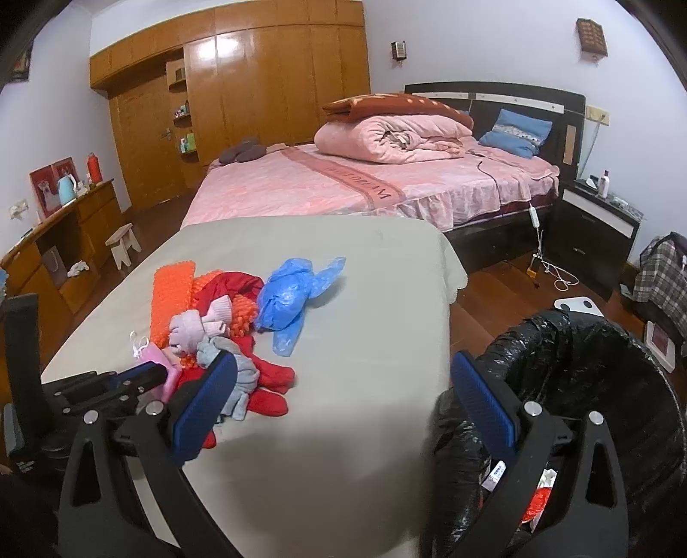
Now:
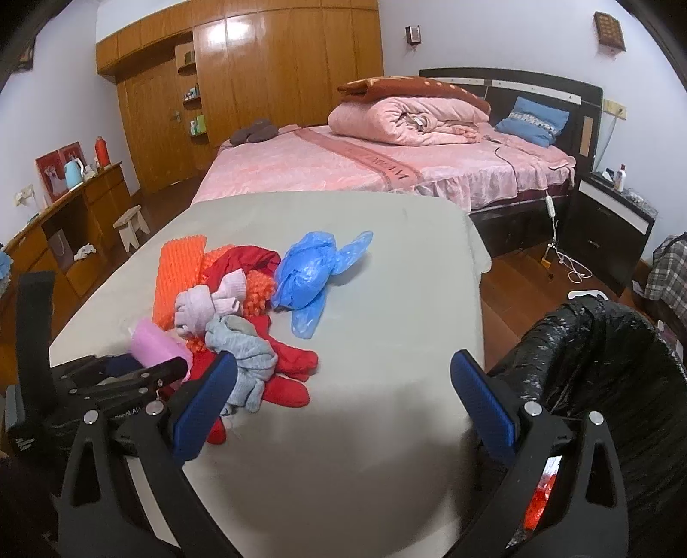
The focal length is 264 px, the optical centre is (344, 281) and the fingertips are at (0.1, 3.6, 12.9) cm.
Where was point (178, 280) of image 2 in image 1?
[171, 303]
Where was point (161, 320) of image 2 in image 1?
[157, 340]
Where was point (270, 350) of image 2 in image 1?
[253, 366]
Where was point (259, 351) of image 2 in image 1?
[242, 368]
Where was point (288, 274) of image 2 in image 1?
[268, 299]
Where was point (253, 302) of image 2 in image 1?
[238, 324]
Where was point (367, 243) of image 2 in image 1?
[340, 268]
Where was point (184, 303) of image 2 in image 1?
[177, 325]
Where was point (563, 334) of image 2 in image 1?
[521, 348]
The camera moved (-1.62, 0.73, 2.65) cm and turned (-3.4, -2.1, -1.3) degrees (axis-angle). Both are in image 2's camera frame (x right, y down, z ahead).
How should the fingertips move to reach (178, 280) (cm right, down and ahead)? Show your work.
In image 1: (171, 303)
Lens distortion: too large to triangulate
Depth: about 25.1 cm
Right of the camera: about -18.5 cm
Down from the camera: about -0.2 cm
From the fingertips = (right, down, depth) - fingertips = (-18.5, -0.2, 25.1) - (0.1, 3.6, 12.9) = (-18.6, -3.8, 12.2) cm
Would closing now pinch that exact spot? no
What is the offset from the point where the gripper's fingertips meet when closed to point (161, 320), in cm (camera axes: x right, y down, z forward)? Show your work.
In image 1: (157, 340)
Lens distortion: too large to triangulate
Depth: about 22.3 cm
Right of the camera: about -19.1 cm
Down from the camera: about 4.1 cm
From the fingertips = (right, down, depth) - fingertips = (-19.1, 4.1, 22.3) - (0.1, 3.6, 12.9) = (-19.2, 0.5, 9.4) cm
Would closing now pinch that exact spot? no
